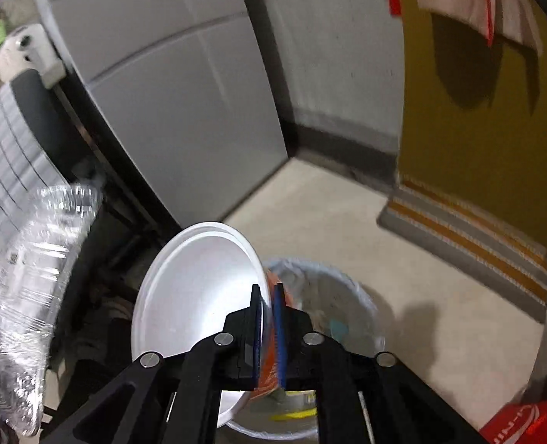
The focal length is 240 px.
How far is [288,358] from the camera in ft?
0.227

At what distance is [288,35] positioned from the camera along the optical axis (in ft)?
1.945

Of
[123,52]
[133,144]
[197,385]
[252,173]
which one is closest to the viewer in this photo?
[197,385]

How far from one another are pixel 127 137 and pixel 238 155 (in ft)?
1.207

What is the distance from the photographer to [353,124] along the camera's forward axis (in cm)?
71.4

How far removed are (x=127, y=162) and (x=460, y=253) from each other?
987 millimetres

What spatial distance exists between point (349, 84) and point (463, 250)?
23.88 inches

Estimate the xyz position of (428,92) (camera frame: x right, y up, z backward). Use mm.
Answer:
(367, 310, -411)

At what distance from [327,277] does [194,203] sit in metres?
0.506

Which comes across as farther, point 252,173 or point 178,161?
point 252,173

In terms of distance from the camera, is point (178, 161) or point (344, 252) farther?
point (344, 252)

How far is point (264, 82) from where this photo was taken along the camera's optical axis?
2.238ft

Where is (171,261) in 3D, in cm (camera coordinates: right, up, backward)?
(-7.8, -3.0, -17.0)

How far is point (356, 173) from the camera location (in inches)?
33.14

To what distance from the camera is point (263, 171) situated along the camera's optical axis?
86.9 cm

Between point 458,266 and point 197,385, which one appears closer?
point 197,385

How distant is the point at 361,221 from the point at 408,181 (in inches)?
9.07

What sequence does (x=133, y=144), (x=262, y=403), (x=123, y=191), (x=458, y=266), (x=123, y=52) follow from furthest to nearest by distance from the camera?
1. (x=123, y=191)
2. (x=458, y=266)
3. (x=133, y=144)
4. (x=123, y=52)
5. (x=262, y=403)

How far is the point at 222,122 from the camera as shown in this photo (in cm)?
64.5

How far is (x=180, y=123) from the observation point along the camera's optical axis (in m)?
0.547

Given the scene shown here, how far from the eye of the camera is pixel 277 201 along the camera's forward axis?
833 millimetres

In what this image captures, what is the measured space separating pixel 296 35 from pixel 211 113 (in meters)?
0.379

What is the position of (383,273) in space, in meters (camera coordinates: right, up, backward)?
(0.298, -0.136, -0.584)
